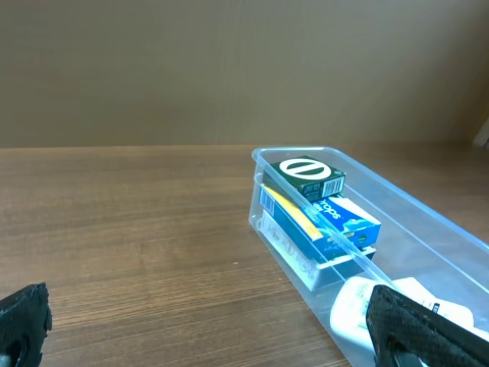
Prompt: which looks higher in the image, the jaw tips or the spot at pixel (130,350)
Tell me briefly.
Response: The jaw tips are higher in the image.

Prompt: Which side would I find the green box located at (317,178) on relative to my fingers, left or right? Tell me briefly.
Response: Right, no doubt.

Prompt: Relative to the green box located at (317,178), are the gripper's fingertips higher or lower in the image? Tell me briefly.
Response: In the image, the gripper's fingertips appear lower than the green box located at (317,178).

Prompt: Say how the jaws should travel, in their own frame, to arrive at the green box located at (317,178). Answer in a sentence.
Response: The gripper should go 11.3 centimetres to the right, 7.7 centimetres down and 24.6 centimetres forward.

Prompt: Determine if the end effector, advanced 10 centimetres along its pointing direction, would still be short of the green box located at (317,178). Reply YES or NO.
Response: YES

